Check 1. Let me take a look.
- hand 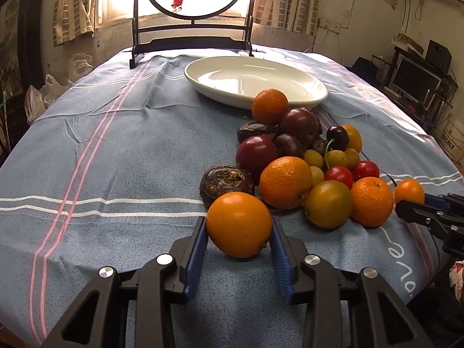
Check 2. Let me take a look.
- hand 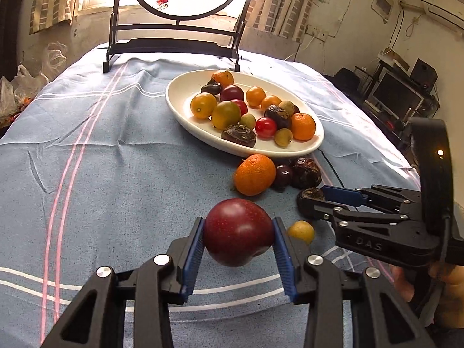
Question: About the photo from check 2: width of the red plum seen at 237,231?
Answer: 1.6 inches

